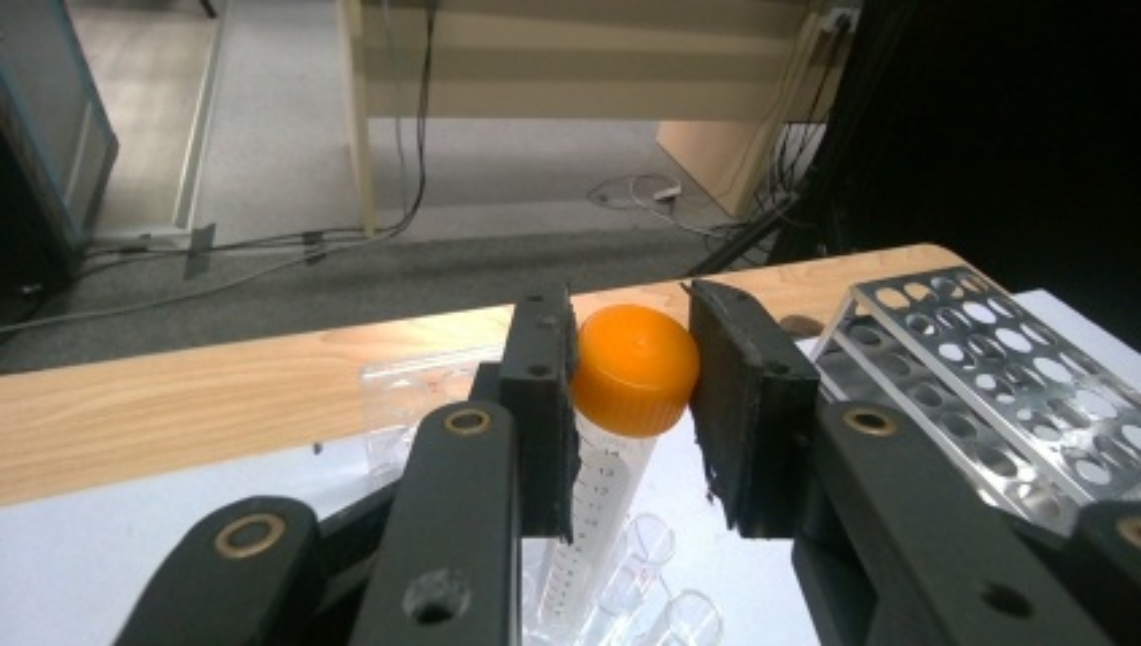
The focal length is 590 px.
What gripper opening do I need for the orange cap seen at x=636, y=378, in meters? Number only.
0.019
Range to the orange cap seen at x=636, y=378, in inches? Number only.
3.7
